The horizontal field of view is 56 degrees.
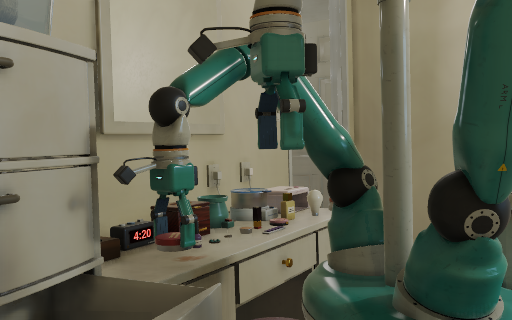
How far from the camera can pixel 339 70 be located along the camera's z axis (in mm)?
3136

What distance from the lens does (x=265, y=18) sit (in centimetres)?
55.7

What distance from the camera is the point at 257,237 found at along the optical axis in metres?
1.451

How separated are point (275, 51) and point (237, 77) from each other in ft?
1.328

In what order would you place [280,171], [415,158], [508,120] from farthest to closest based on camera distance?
1. [415,158]
2. [280,171]
3. [508,120]

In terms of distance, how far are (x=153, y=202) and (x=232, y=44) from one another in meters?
1.147

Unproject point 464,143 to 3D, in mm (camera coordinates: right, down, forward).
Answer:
(273, -22, 637)

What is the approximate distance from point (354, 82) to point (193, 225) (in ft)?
8.501

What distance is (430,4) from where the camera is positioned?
9.697 feet

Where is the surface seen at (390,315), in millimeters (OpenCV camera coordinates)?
(203, 234, 732)

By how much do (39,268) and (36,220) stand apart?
0.073 meters

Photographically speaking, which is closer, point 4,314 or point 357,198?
point 4,314

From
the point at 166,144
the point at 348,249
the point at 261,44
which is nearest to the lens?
the point at 261,44

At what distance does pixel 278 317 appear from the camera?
165.3 centimetres

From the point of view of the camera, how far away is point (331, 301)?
830 millimetres

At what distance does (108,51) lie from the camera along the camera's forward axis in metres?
1.446

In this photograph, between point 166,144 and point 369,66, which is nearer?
point 166,144

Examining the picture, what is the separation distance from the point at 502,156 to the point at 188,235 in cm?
49.5

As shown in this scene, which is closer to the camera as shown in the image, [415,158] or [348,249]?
[348,249]

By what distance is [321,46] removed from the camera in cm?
381.9

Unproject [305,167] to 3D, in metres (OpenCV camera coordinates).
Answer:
(0.400, 0.061, 3.928)

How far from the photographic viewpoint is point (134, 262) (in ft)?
3.872

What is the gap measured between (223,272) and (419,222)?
2.139m
